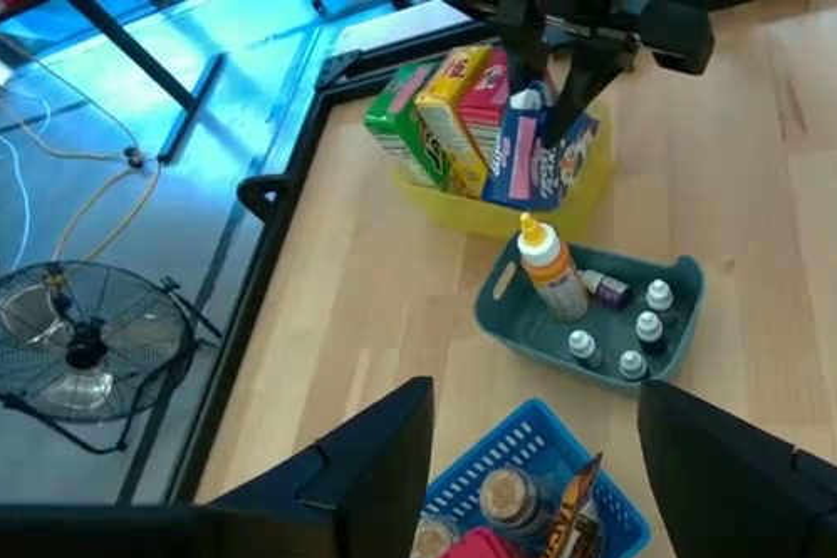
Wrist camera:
### With the gripper at the image centre, which of its sides is more likely to bump the white-capped bottle at pixel [586, 352], right or left?
right

### Ignoring the half of the frame that the white-capped bottle at pixel [586, 352] is missing from, which half remains to look at, left or right?
right

